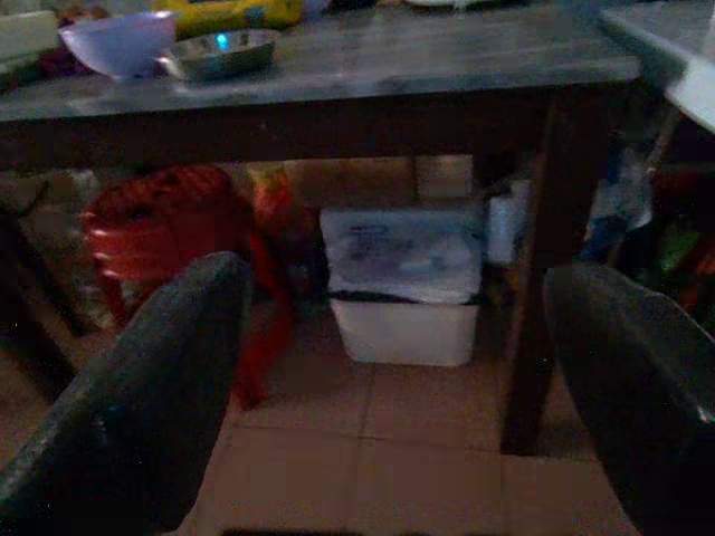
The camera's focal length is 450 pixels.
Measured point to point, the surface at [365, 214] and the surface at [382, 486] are 56.3 centimeters apart.
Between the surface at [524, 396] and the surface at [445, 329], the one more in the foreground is the surface at [524, 396].
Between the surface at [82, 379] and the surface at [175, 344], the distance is 1.2 centimeters.
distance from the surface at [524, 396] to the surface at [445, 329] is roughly 22.8 centimeters
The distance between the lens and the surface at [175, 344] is 6.7 centimeters.
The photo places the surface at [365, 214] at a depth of 104.3 centimeters.
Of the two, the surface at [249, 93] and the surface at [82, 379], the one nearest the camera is the surface at [82, 379].
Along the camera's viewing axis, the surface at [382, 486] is 82.7 centimeters out.
